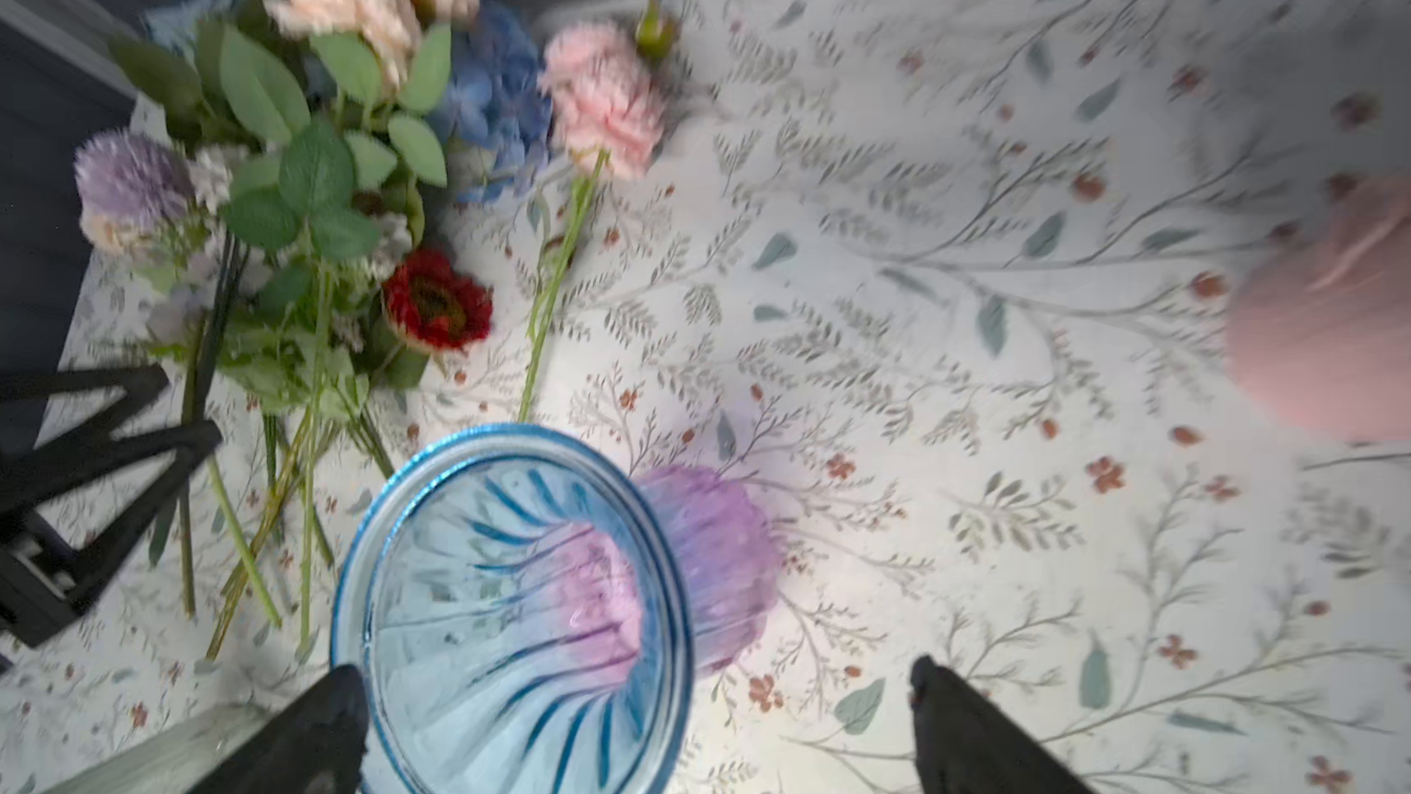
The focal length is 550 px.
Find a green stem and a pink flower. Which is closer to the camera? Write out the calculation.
Green stem: at (586, 185), depth ~ 37.8 cm
Pink flower: at (608, 103), depth ~ 32.9 cm
Depths: 32.9 < 37.8
Closer to the camera: pink flower
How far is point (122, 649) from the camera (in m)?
0.472
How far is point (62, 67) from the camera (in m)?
0.610
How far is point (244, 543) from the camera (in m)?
0.423
